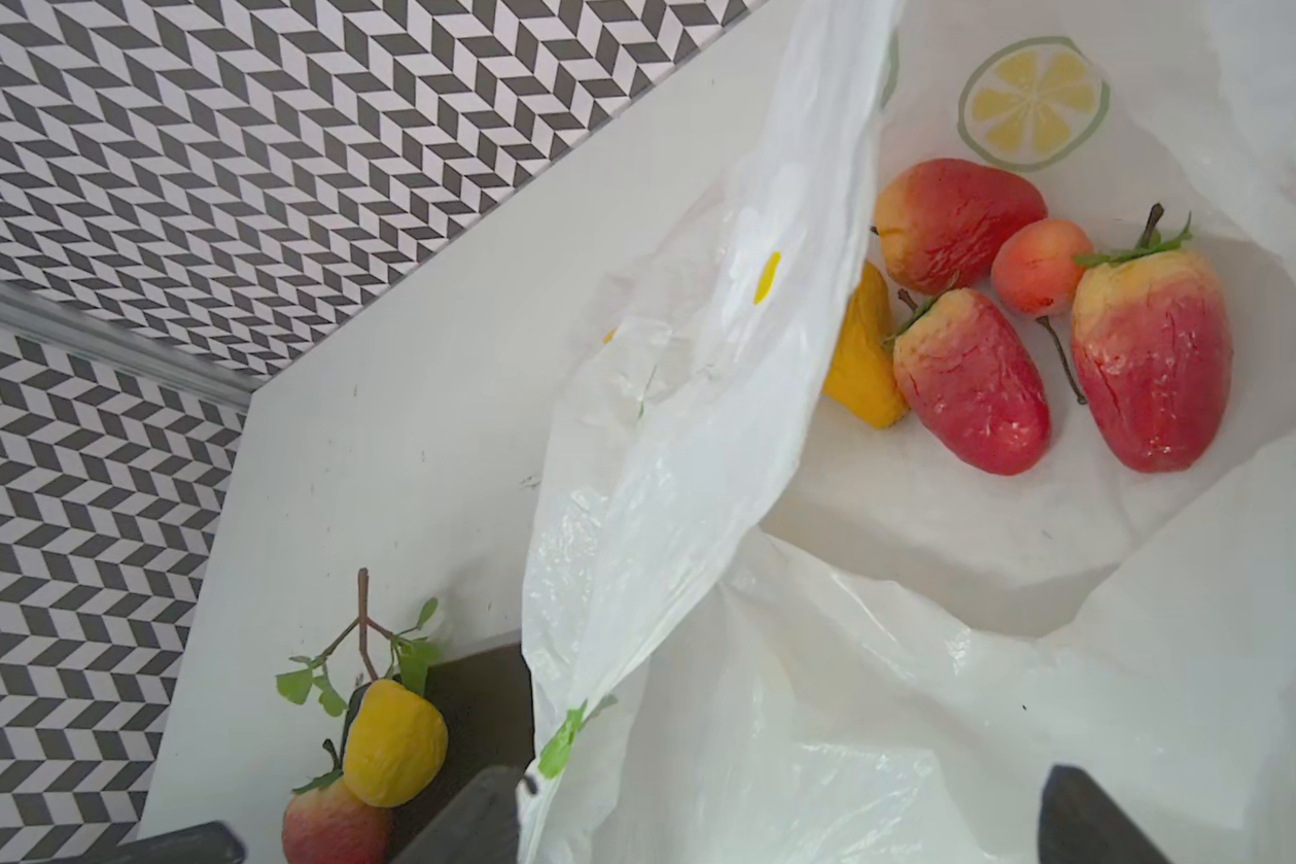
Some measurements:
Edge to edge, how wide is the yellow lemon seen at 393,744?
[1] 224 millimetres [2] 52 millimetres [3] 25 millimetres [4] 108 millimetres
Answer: 2
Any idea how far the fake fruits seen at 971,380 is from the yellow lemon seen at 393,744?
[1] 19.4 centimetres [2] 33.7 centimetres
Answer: 2
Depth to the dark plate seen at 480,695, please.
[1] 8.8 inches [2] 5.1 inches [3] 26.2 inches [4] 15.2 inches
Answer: 4
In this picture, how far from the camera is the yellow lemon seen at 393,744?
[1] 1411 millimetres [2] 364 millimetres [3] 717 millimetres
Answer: 2
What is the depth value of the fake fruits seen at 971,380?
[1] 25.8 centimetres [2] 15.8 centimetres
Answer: 1
